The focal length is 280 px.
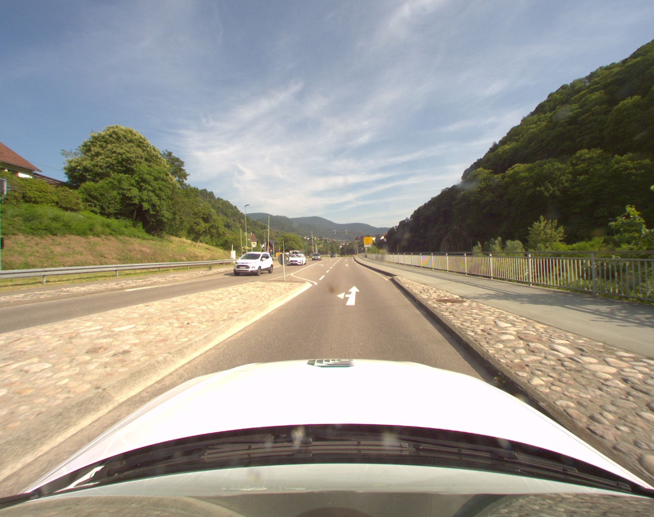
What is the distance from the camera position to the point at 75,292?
1025cm

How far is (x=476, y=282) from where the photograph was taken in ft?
37.1

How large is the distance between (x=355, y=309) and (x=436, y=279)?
24.1 ft

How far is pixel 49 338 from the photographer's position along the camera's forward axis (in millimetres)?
4218

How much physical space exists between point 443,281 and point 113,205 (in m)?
42.8

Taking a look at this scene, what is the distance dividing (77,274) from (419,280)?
19310 mm

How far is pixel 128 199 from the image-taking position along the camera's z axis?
4414cm

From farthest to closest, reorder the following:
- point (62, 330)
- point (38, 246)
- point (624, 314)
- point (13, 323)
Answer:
point (38, 246) > point (13, 323) > point (624, 314) > point (62, 330)

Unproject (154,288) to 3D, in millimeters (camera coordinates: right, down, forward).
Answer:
(-7586, 1276, 12435)

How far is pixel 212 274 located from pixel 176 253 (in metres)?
24.5

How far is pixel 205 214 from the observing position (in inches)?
2190

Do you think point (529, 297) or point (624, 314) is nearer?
point (624, 314)

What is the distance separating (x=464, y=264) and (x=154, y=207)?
50.0 meters

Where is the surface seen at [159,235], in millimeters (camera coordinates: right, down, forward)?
(-28478, -3889, 47829)

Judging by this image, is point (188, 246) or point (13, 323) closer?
point (13, 323)

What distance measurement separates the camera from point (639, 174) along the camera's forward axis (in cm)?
7267

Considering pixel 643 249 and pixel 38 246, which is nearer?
pixel 643 249

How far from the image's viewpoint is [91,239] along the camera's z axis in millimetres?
30001

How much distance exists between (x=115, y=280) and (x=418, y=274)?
1677 centimetres

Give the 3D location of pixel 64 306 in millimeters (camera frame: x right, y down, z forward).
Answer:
(-7363, 1324, 7948)

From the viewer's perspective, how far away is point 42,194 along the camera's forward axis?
3025 centimetres

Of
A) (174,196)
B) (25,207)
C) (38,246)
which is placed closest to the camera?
(38,246)

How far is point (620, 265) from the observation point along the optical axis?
299 inches
